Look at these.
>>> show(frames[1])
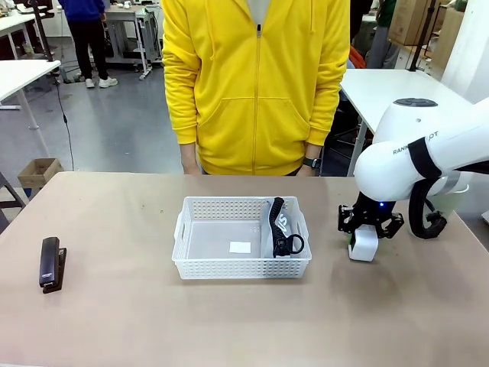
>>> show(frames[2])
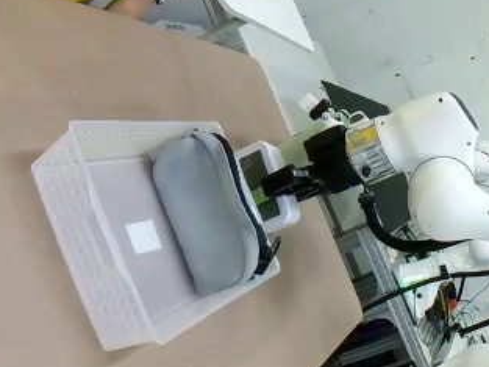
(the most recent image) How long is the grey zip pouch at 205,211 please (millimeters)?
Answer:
187 mm.
